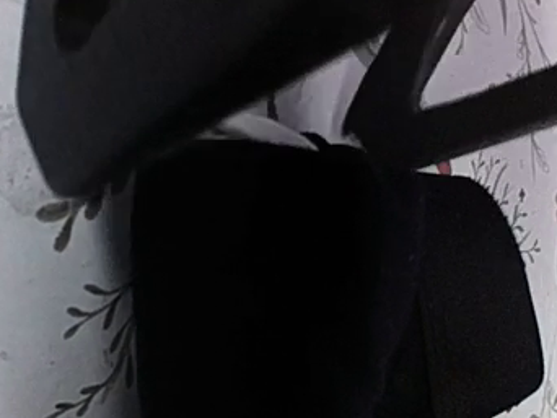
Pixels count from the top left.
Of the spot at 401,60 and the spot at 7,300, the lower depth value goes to the spot at 7,300.
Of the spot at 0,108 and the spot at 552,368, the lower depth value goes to the spot at 0,108.
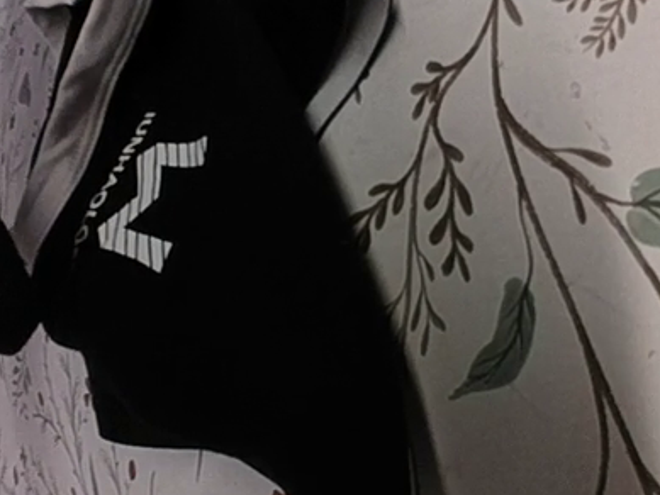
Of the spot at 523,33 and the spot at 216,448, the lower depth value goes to the spot at 523,33.
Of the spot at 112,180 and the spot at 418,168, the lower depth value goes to the spot at 418,168.
